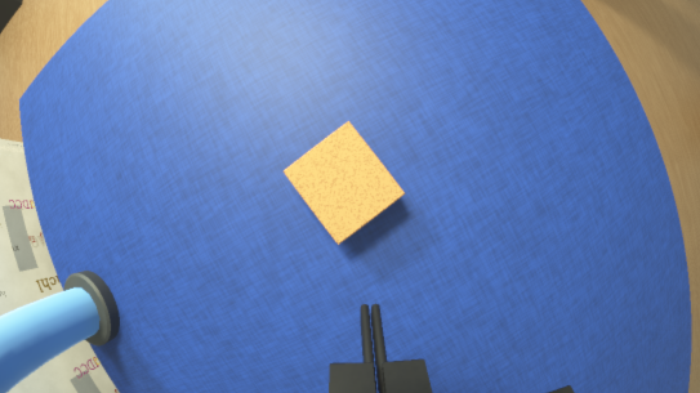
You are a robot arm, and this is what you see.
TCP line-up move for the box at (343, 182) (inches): 0.4 to the left and 0.3 up
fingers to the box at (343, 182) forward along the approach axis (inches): 4.9
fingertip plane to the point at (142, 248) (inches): 5.3
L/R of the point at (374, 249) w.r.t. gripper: right
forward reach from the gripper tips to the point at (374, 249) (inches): 5.1
